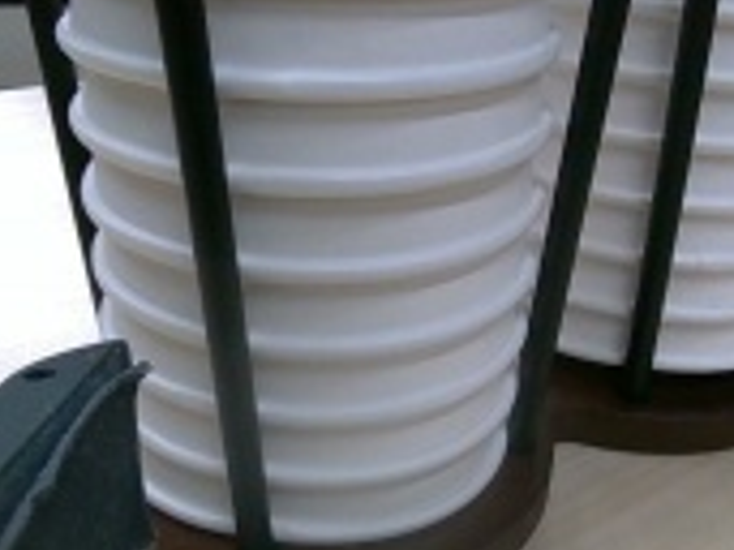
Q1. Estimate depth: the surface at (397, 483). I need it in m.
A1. I'd say 0.169 m.

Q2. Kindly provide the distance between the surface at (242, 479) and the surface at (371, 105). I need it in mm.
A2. roughly 68 mm

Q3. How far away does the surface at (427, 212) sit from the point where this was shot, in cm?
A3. Around 14.8 cm.

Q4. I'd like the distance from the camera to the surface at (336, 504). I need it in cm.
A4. Estimated at 16.9 cm.

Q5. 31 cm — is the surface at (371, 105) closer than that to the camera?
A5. yes

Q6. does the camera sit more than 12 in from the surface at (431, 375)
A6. no

